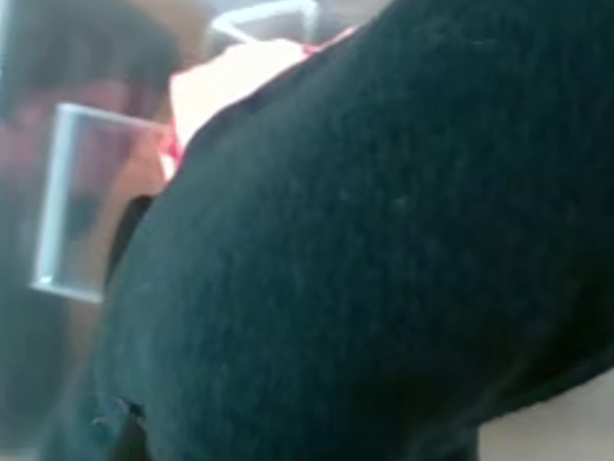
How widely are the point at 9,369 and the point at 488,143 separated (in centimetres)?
33.2

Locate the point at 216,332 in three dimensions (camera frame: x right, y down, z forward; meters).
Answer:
(-0.008, 0.009, 0.077)

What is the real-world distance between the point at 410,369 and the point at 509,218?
1.6cm

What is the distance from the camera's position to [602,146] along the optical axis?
7.6 cm

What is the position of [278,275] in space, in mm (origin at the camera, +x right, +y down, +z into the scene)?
(-3, 4, 76)

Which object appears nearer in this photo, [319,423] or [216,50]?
[319,423]

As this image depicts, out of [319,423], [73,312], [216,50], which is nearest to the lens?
[319,423]

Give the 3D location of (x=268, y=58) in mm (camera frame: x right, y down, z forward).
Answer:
(-19, -84, 402)

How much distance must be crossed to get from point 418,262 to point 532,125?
0.64 inches

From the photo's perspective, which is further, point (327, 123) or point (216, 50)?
point (216, 50)

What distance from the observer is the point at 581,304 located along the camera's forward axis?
0.258 feet

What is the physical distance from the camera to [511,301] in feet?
0.247

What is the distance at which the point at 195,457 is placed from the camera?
0.241ft

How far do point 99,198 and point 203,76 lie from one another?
0.079m

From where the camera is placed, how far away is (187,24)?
44.5 cm

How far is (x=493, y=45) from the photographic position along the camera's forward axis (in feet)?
0.257

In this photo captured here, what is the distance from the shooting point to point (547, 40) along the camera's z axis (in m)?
0.078

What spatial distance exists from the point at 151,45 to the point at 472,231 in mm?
380

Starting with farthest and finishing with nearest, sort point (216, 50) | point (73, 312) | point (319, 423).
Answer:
1. point (216, 50)
2. point (73, 312)
3. point (319, 423)

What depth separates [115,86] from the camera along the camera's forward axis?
0.412m

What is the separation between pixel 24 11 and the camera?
0.376m
